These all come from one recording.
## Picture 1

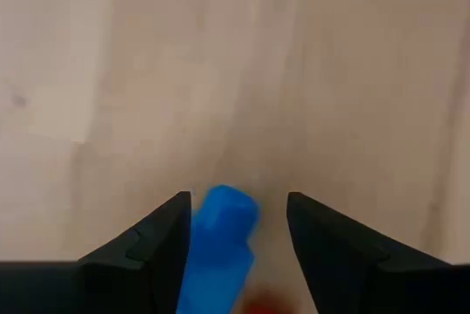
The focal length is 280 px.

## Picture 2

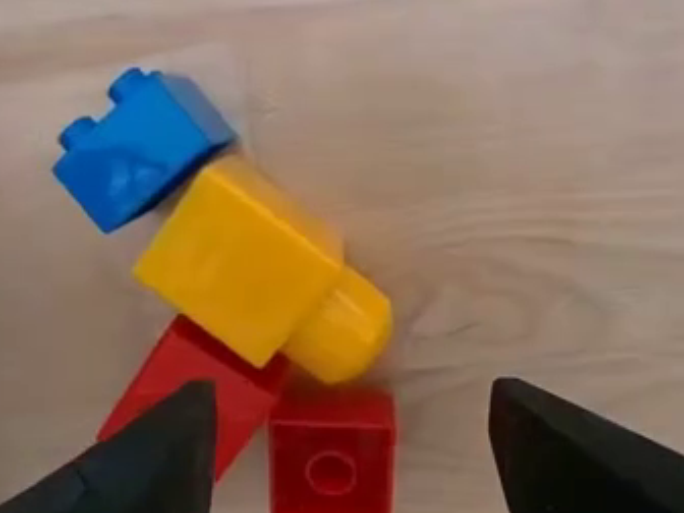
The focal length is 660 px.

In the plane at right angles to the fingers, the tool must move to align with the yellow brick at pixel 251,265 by 1.8 centimetres left and 1.2 centimetres up.
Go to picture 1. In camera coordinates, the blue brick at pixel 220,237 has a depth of 12.9 centimetres.
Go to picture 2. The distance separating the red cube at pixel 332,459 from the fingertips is 6.7 centimetres.
